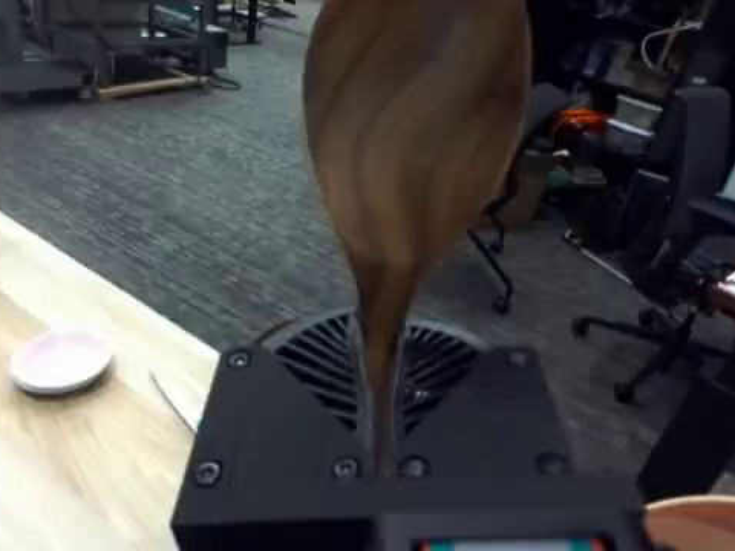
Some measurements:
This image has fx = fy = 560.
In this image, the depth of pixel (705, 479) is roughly 138.6 centimeters.
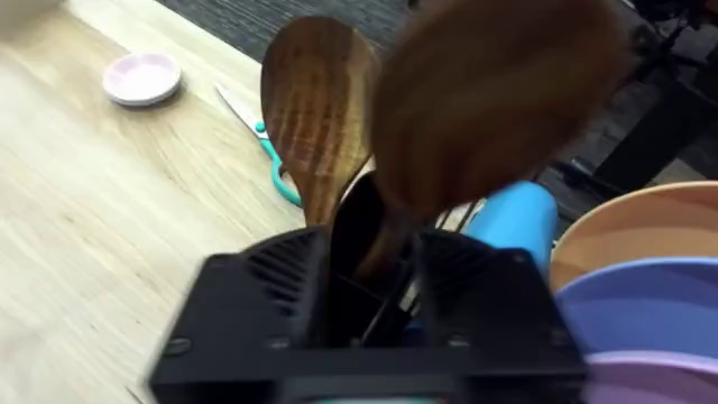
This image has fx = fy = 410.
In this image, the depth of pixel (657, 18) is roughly 168.3 centimeters.
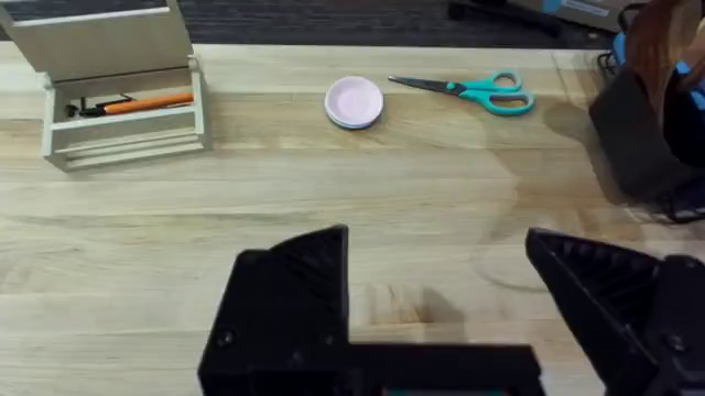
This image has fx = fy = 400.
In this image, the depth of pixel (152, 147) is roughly 52.4 centimeters.
